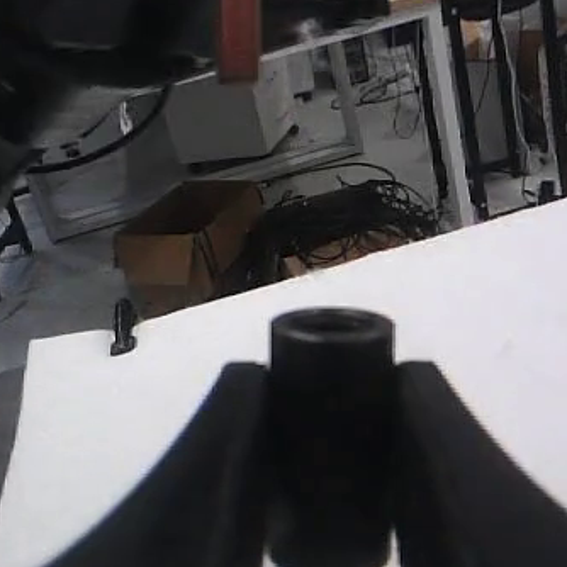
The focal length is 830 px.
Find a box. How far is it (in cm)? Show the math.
Pixel: (175, 252)
Endpoints: (124, 271), (258, 217)
Size in pixels = sqrt((258 - 124)^2 + (271 - 217)^2) = 144 px
Actual size: about 36.5 cm
Distance from the camera = focal length * actual size / size in pixels = 830 * 36.5 / 144 = 210.4 cm
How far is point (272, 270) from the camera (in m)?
1.995
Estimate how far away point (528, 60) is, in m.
2.432
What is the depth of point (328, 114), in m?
3.338
